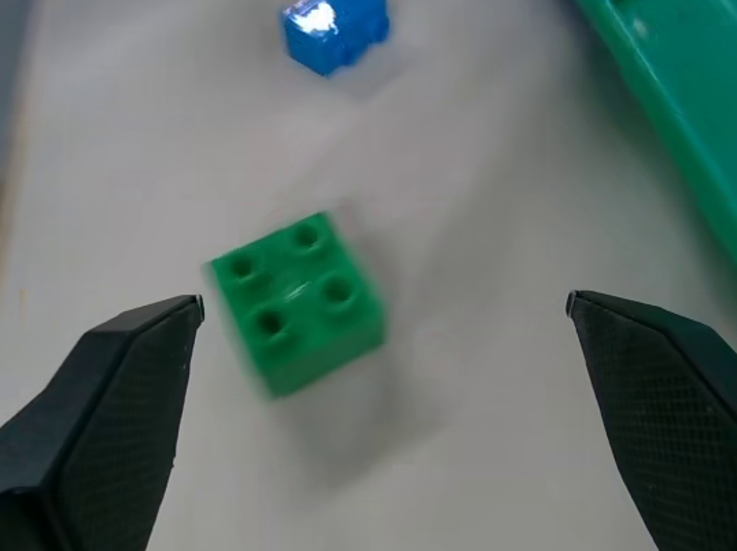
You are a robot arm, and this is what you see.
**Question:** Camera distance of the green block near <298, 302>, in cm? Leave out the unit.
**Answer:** 13.3

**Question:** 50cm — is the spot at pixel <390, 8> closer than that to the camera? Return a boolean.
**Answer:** True

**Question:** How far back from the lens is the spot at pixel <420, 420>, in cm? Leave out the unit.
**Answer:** 13.9

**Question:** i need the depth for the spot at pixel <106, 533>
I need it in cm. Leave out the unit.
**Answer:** 6.4

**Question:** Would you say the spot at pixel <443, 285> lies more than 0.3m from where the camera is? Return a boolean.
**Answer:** False

